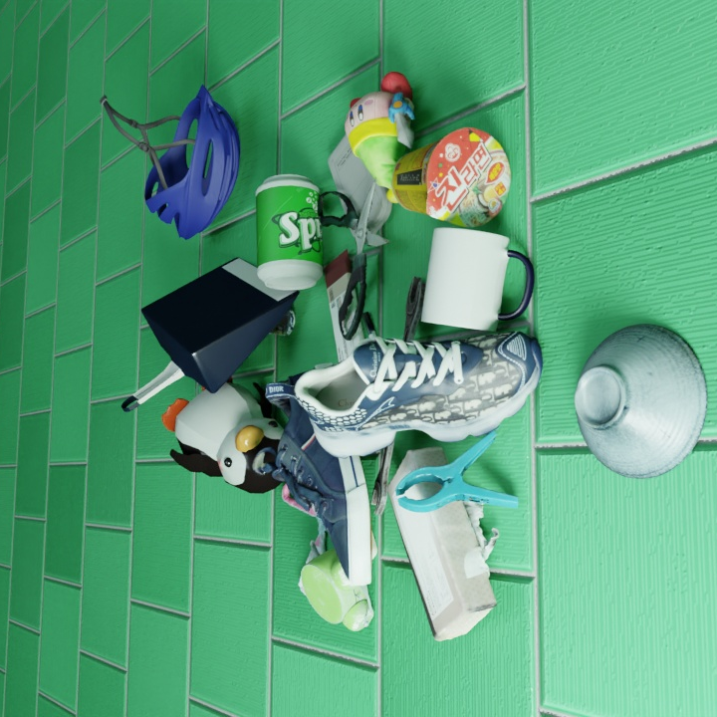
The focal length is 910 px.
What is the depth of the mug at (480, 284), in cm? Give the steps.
Opposite edges: (425, 279), (535, 279)
Real size across the line of sight: about 11.2 cm
Size in the image = 535 - 425 = 110 px
Distance = focal length * real size / size in the image = 910 * 11.2 / 110 = 92.7 cm
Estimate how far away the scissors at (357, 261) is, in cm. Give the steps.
Opposite edges: (373, 180), (347, 341)
Real size across the line of sight: about 20.5 cm
Size in the image = sqrt((373 - 347)^2 + (341 - 180)^2) = 163 px
Distance = focal length * real size / size in the image = 910 * 20.5 / 163 = 114.4 cm
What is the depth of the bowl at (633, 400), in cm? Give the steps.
Opposite edges: (640, 324), (640, 477)
Real size across the line of sight: about 13.2 cm
Size in the image = 477 - 324 = 153 px
Distance = focal length * real size / size in the image = 910 * 13.2 / 153 = 78.5 cm
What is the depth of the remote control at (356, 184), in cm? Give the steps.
Opposite edges: (332, 151), (386, 242)
Real size across the line of sight: about 13.4 cm
Size in the image = sqrt((386 - 332)^2 + (242 - 151)^2) = 106 px
Distance = focal length * real size / size in the image = 910 * 13.4 / 106 = 115.0 cm
